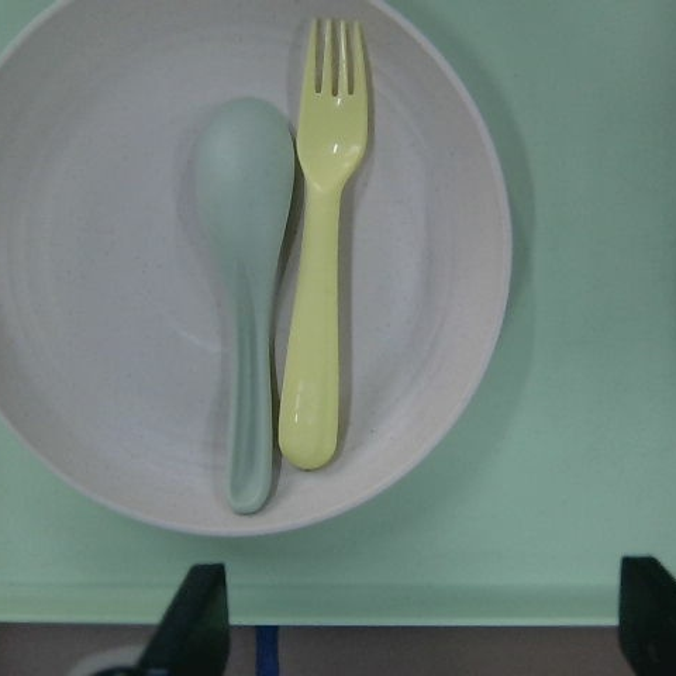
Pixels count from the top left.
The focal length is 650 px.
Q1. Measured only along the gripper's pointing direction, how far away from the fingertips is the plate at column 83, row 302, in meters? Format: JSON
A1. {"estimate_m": 0.099}

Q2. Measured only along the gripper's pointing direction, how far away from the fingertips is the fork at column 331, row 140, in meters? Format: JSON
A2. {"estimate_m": 0.088}

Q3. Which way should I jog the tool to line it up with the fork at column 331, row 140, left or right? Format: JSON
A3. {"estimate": "left"}

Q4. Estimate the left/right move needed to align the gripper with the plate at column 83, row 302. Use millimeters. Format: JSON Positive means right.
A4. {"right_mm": -124}

